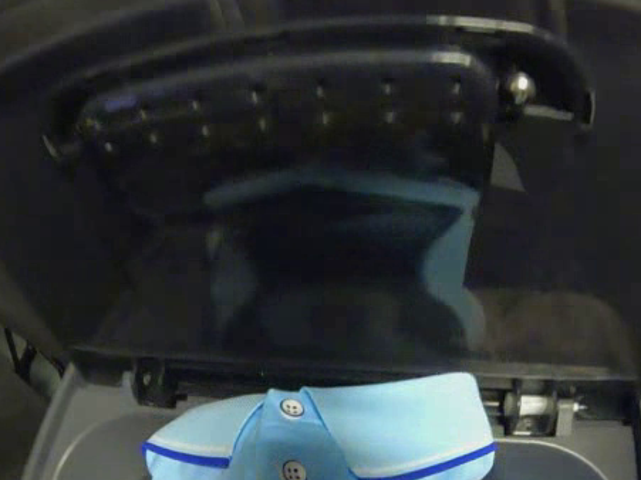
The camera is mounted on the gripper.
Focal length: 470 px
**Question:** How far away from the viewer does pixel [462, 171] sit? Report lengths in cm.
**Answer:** 15.9 centimetres.

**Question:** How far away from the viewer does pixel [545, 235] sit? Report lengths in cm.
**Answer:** 16.8 centimetres.

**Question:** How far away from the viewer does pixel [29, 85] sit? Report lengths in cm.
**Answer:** 15.6 centimetres.

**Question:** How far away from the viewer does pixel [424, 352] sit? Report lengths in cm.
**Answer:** 22.3 centimetres.

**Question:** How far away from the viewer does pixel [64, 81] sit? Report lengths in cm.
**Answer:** 15.4 centimetres.

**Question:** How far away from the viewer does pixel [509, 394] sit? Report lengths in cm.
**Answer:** 22.3 centimetres.

